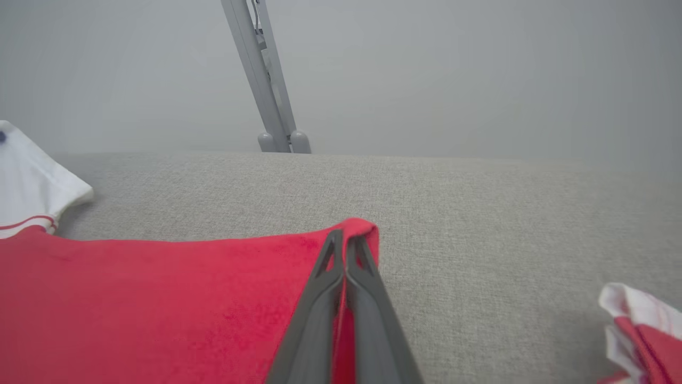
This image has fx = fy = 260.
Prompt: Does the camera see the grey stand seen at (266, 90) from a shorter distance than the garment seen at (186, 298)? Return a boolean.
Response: False

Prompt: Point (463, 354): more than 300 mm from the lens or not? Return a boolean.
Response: False

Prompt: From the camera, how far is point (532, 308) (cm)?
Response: Approx. 14.1 cm

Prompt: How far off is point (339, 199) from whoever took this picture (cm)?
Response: Approx. 22.3 cm

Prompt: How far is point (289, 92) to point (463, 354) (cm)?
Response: Approx. 53.2 cm

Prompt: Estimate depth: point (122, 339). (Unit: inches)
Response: Approx. 5.7 in

